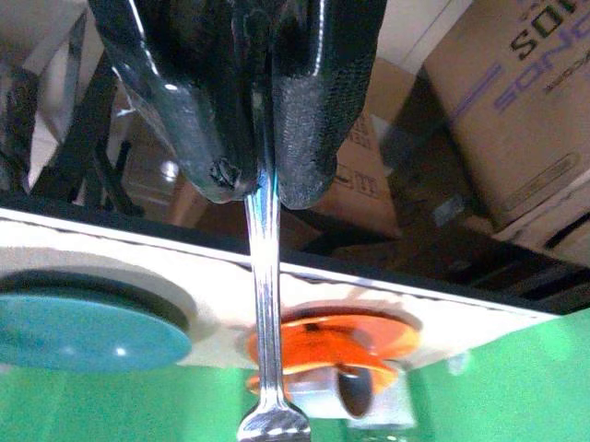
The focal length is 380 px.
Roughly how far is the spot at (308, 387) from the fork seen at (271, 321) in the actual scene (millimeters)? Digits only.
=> 347
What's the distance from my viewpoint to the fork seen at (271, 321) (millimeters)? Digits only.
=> 121
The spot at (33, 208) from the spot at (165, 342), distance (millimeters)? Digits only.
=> 243
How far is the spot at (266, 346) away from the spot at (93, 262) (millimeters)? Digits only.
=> 245
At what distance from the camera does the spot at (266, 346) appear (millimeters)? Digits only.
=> 125
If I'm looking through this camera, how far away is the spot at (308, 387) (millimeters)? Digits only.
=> 428
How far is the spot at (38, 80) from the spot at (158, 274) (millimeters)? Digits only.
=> 527
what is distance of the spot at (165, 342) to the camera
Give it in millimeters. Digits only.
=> 448
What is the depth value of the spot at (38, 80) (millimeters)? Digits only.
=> 643
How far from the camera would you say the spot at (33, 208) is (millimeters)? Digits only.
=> 263
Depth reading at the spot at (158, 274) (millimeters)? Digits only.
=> 335
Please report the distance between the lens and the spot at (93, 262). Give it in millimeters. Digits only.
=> 313
